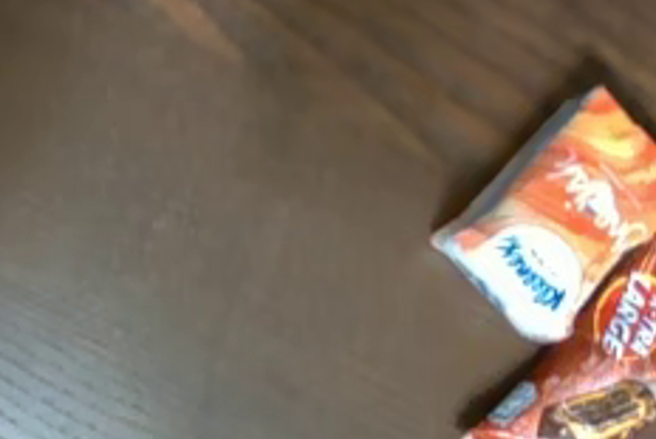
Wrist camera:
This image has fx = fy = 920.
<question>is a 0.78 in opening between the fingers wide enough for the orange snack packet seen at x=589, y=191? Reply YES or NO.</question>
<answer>NO</answer>
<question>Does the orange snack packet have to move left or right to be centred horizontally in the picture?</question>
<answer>left</answer>
